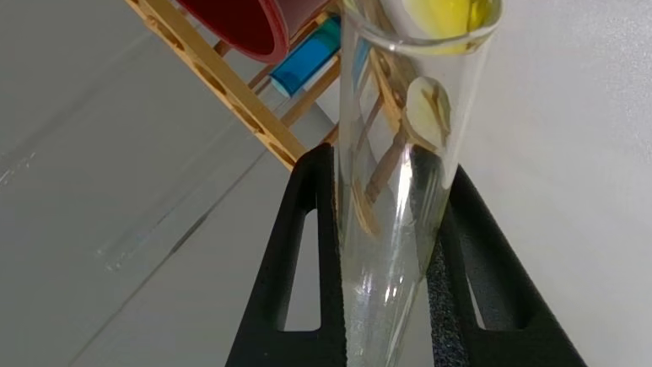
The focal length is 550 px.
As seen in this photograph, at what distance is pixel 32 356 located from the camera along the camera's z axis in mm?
490

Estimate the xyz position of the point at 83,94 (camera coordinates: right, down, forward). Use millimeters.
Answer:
(-198, -72, 446)

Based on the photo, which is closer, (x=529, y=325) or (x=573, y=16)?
(x=529, y=325)

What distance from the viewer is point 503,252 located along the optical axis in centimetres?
9.4

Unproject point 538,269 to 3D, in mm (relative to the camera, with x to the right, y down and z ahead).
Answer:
(177, 72, 450)

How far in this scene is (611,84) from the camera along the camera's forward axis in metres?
0.206

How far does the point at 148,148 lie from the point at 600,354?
1.533ft

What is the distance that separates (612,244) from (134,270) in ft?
1.311

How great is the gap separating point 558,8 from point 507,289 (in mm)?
143

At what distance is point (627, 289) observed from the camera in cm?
34.9

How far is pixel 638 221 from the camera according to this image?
10.64 inches

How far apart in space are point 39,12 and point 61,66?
1.67 inches

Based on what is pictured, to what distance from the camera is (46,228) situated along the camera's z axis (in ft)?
1.521

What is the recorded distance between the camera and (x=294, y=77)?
0.292 meters

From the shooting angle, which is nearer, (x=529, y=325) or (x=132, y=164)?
(x=529, y=325)

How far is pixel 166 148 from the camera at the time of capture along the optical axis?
1.609ft

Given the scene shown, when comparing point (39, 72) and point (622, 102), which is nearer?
point (622, 102)

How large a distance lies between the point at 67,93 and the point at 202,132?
0.116 meters

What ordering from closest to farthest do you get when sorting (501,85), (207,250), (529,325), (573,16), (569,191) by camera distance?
(529,325), (573,16), (501,85), (569,191), (207,250)

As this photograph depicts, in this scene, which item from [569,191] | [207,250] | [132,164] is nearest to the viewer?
[569,191]

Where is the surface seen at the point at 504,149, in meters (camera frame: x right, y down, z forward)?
(0.105, -0.020, 0.317)

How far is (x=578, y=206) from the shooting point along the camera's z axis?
307 mm

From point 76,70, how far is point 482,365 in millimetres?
442
